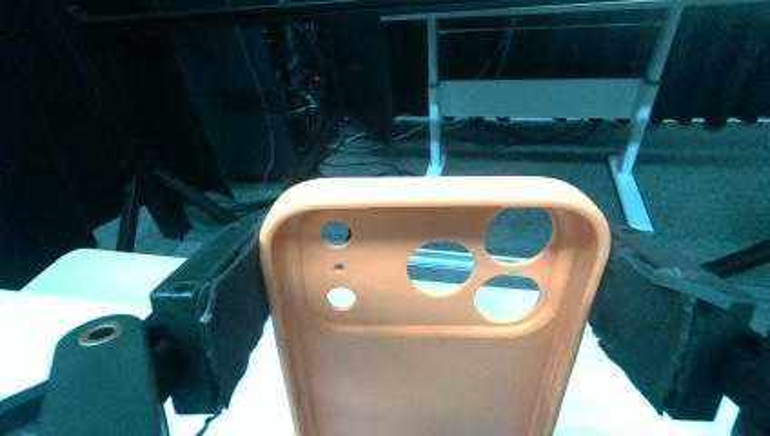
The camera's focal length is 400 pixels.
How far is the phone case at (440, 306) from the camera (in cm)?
8.9
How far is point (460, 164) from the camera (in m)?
1.77
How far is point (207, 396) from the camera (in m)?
0.07
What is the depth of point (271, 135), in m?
1.46
